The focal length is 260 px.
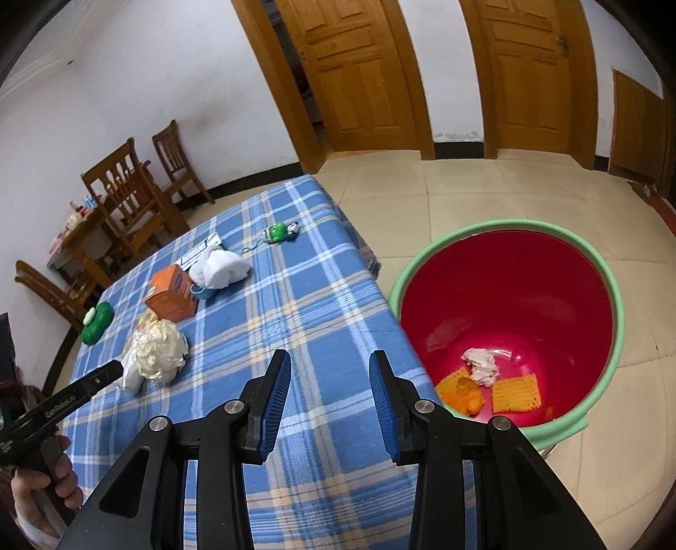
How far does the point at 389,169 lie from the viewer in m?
1.577

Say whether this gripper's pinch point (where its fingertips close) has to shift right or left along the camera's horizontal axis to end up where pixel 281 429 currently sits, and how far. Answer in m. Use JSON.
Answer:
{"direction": "left", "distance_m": 0.035}

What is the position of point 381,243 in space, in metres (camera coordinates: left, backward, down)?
(-0.214, -1.118, -0.202)

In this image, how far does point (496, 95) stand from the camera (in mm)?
1147

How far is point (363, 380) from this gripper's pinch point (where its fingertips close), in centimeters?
4.7

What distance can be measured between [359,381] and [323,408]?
0.030 metres

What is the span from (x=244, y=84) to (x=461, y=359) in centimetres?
202.0

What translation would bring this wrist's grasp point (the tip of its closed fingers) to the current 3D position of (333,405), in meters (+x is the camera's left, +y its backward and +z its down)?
(0.000, -0.030, 0.039)

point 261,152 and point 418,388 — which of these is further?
point 261,152

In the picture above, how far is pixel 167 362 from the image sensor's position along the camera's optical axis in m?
0.199

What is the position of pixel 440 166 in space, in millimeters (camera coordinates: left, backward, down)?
(-696, -1445, -795)

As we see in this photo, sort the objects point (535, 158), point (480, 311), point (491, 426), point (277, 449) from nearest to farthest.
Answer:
1. point (491, 426)
2. point (277, 449)
3. point (480, 311)
4. point (535, 158)

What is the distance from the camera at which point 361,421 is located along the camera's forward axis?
146 millimetres

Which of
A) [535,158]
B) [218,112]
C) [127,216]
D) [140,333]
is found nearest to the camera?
[140,333]

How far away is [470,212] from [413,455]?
127.5 cm

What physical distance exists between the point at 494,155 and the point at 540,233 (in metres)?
1.650

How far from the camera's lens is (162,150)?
6.060ft

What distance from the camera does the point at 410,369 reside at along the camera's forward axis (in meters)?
0.159

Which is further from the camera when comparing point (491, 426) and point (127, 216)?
point (127, 216)

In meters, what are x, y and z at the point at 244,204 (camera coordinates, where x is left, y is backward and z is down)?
(0.158, -0.435, -0.152)

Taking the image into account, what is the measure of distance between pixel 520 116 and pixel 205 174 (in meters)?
2.666

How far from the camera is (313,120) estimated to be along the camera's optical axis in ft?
6.516

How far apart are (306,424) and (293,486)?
0.044 meters

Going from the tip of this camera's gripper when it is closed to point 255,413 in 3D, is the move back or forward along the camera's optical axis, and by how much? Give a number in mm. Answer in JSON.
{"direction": "back", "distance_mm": 55}

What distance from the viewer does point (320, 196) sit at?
36.0 cm

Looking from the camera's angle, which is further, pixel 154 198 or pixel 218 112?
pixel 218 112

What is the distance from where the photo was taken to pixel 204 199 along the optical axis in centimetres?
226.5
